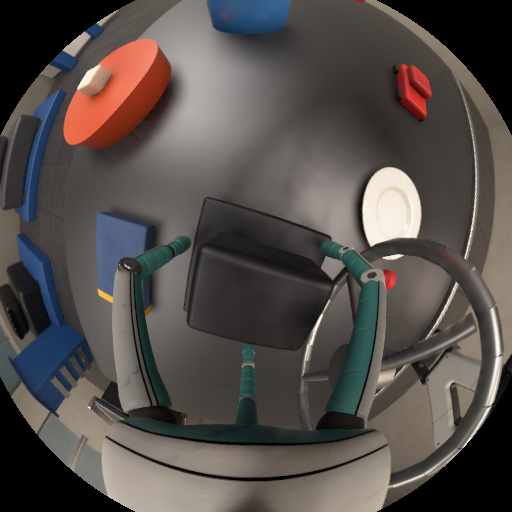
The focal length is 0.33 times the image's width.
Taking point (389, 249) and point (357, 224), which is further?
point (357, 224)

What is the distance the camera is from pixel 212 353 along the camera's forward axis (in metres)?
0.227

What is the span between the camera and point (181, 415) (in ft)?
2.462

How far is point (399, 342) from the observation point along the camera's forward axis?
243 millimetres

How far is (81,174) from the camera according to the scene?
14.3cm

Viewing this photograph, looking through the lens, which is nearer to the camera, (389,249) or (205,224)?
(389,249)

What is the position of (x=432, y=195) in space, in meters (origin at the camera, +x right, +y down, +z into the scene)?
(0.292, -0.100, 0.159)

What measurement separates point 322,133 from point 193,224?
0.581 ft

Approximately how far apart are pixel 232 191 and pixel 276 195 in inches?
1.78

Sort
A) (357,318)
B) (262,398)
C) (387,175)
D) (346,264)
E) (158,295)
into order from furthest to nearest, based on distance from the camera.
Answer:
(262,398)
(158,295)
(387,175)
(346,264)
(357,318)

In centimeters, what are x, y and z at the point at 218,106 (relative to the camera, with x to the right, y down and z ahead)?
(-4.2, -16.7, 13.5)

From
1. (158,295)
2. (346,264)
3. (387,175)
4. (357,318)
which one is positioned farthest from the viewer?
(158,295)

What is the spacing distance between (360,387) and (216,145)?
0.208 m

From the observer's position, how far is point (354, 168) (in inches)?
6.15

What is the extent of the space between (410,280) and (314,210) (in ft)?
0.710

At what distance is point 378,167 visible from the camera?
154mm

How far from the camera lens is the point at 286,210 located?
171 mm

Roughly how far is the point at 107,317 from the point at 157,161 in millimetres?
280

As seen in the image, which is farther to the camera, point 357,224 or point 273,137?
point 357,224

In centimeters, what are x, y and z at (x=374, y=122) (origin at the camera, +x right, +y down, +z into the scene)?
(15.6, -17.5, 13.5)

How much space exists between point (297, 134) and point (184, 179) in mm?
131

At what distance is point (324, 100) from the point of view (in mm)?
131

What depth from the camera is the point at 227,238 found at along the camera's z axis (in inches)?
5.69
